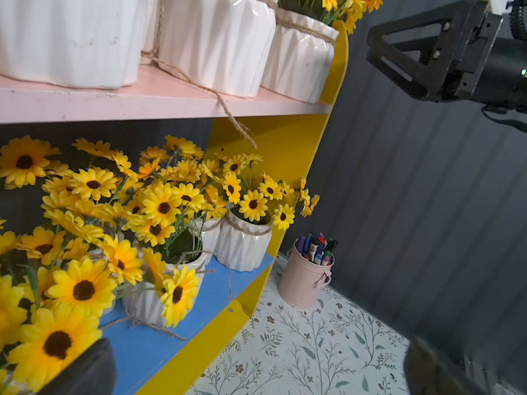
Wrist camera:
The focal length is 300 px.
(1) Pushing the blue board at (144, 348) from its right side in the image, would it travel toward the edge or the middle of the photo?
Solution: the edge
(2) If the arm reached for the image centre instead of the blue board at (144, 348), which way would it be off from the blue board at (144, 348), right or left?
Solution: right
